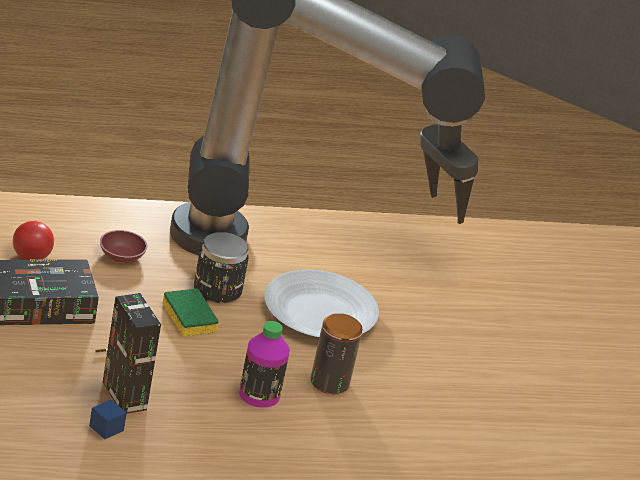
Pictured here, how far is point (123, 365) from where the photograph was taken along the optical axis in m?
3.176

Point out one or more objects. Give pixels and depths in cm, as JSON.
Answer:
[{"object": "jar", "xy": [221, 267], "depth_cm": 345.4}, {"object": "bowl", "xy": [123, 245], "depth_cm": 358.4}]

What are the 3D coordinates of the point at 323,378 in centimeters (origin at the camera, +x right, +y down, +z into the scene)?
(0.6, 22.5, 332.7)

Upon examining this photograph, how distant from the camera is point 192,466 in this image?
313.2cm

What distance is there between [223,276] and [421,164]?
2.418 meters

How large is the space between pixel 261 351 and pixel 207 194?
0.418 metres

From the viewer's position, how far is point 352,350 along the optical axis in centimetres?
330.0

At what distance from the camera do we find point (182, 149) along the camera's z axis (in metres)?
5.659

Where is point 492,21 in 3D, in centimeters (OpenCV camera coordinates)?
(53.1, -67.3, 630.2)

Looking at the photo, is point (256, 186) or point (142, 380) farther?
point (256, 186)

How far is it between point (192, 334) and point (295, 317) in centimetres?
19.5

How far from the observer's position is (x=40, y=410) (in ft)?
10.429

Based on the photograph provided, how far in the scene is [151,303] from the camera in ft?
11.369

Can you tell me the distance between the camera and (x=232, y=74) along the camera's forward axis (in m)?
3.443

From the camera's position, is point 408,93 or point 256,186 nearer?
point 256,186

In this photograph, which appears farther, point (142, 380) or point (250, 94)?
point (250, 94)

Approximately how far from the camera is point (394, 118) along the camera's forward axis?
6.016m

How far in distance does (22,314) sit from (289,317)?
1.509 ft
